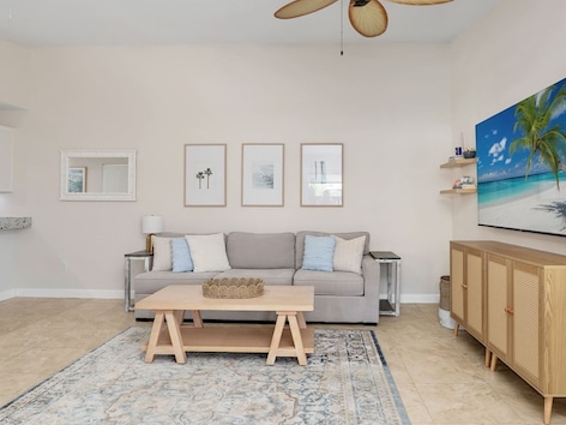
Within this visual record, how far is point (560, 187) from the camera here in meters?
2.50

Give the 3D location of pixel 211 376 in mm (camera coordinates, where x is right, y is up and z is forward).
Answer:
(-491, -1133, 2910)

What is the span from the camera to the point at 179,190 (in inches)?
200

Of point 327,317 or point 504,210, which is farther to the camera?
point 327,317

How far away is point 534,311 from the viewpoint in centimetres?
231

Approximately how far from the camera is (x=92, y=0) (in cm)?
376

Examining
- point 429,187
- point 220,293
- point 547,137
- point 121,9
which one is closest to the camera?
point 547,137

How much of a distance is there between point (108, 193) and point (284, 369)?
3.33m

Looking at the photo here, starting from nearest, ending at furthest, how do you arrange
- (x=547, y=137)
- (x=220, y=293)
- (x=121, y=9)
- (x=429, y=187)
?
(x=547, y=137) < (x=220, y=293) < (x=121, y=9) < (x=429, y=187)

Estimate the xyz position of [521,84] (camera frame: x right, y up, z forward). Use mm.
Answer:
(1930, 1035, 3195)

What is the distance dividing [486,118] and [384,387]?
269cm

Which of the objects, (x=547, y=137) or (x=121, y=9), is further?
(x=121, y=9)

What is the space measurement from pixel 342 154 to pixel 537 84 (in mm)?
2274

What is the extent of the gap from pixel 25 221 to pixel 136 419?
12.6 feet

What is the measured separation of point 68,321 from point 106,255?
42.8 inches

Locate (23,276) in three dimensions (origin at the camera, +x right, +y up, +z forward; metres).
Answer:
(-3.26, -0.80, 5.30)

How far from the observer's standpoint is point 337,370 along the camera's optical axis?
9.75 feet

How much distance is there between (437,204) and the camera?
481 cm

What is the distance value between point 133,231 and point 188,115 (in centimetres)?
158

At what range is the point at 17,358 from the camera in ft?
10.7

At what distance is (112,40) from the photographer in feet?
15.8

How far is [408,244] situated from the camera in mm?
4845

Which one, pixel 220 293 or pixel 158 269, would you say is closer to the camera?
pixel 220 293
